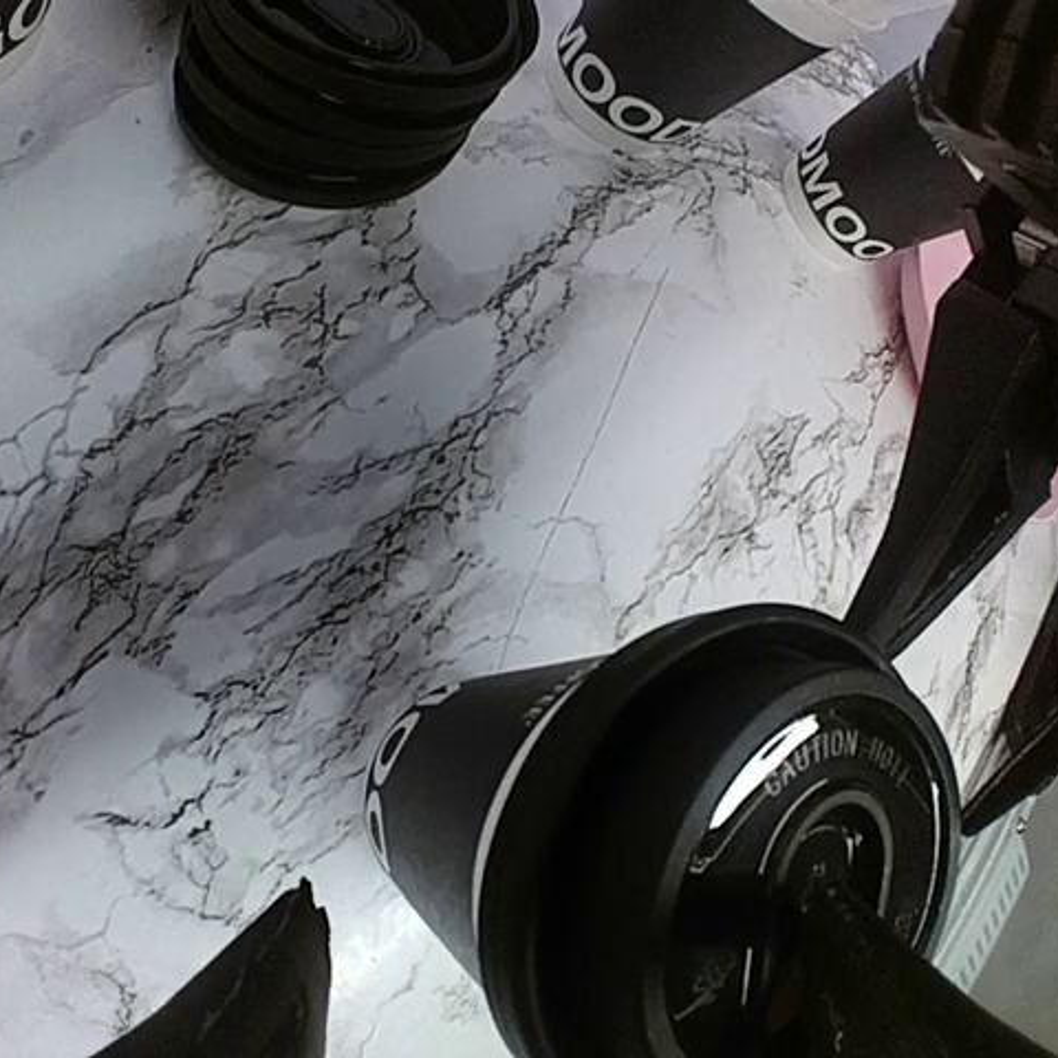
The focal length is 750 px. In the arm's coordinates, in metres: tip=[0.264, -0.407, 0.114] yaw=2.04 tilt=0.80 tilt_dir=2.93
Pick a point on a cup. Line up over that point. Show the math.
Cup: pixel (602, 827)
Where the gripper would land: (563, 931)
Gap right in the picture ≈ 0.000 m
Gap up in the picture ≈ 0.017 m
Picture right, in the arm's axes = (cos(yaw), sin(yaw)) = (cos(2.04), sin(2.04)) = (-0.452, 0.892)
Picture up, in the arm's axes = (-sin(yaw), cos(yaw)) = (-0.892, -0.452)
Move = gap right × picture right + gap up × picture up = 0.000 × (-0.452, 0.892) + 0.017 × (-0.892, -0.452) = (-0.015, -0.008) m
Goal = tip + move = (0.264, -0.407) + (-0.015, -0.008) = (0.249, -0.415) m
Distance to move = √((-0.015)² + (-0.008)²) = 0.017 m
Lined up already (within 0.02 m)? 0.017 < 0.02, so yes
